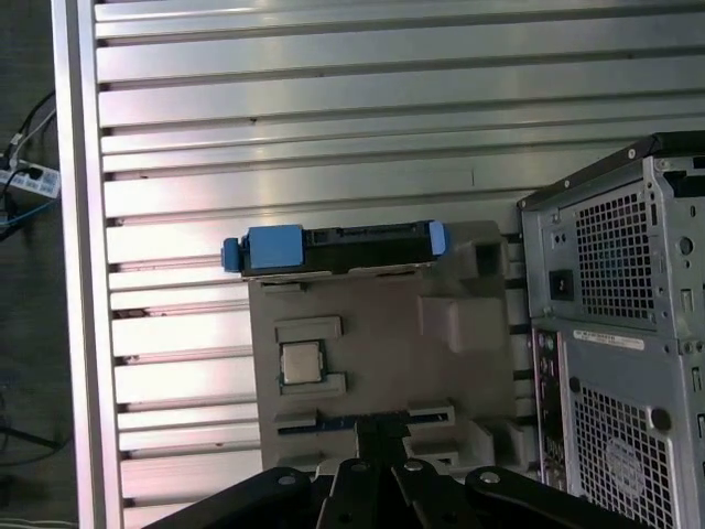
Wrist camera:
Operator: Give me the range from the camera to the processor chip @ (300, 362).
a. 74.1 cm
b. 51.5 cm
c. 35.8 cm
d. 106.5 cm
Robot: c. 35.8 cm
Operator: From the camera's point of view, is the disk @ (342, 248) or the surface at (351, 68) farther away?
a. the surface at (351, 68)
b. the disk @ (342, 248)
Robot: a. the surface at (351, 68)
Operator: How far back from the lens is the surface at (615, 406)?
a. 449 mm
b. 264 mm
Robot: b. 264 mm
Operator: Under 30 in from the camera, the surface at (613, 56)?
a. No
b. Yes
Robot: b. Yes
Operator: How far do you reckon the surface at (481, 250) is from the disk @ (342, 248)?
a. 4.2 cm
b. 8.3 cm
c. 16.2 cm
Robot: c. 16.2 cm
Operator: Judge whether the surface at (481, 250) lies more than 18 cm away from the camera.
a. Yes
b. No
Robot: a. Yes
